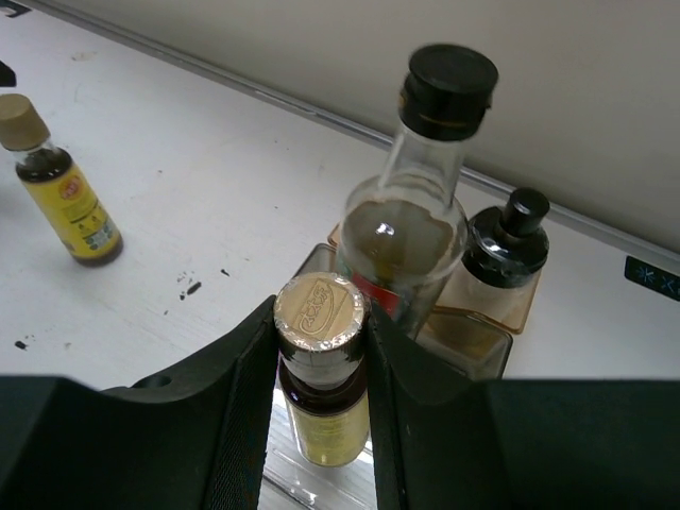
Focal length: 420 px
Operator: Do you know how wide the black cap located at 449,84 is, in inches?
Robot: 1.2 inches
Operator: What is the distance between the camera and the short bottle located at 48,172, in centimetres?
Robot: 29.2 centimetres
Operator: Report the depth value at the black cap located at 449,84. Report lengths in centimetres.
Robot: 13.6 centimetres
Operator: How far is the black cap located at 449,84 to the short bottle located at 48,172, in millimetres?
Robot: 289 millimetres
